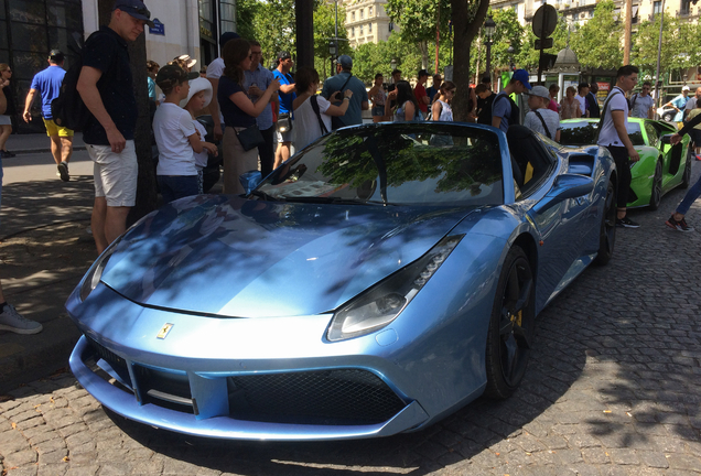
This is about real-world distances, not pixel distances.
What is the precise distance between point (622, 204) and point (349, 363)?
18.0ft

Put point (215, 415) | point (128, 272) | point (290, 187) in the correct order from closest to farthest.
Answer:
point (215, 415)
point (128, 272)
point (290, 187)

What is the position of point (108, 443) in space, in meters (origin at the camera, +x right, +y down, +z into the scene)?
(-1.03, 0.87, 2.74)

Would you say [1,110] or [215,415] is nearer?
[215,415]

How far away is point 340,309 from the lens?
2379mm

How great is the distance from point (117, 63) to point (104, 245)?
1.35 m

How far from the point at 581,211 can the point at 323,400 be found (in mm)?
2718

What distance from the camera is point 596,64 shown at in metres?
74.6

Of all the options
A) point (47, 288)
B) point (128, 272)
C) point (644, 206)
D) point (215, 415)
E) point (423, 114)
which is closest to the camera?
point (215, 415)

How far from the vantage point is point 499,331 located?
9.30ft

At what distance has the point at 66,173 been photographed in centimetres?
920

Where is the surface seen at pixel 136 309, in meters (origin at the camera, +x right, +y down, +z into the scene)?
(-0.86, 0.28, 2.59)

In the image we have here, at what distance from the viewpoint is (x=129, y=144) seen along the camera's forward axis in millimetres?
4512

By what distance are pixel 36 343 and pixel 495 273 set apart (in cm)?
255

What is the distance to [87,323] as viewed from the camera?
8.78ft

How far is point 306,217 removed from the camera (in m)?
3.18

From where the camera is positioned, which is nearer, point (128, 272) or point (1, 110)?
point (128, 272)

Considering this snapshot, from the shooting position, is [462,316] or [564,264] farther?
[564,264]

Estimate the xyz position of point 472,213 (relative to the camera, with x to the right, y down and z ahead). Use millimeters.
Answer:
(574, -117, 3047)

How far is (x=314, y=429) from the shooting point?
230cm

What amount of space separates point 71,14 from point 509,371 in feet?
65.7

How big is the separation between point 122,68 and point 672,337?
3946mm

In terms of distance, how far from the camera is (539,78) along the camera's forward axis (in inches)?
431
